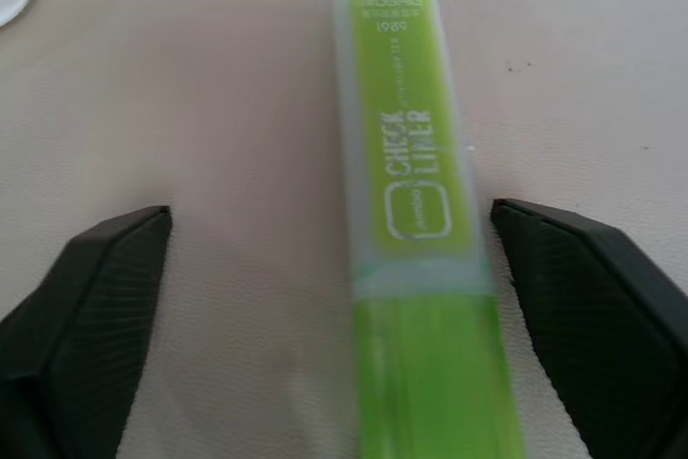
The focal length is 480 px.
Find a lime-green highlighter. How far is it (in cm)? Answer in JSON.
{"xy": [437, 401], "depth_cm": 7.4}
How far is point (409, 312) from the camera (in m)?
0.08
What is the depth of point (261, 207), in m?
0.10
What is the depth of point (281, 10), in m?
0.13
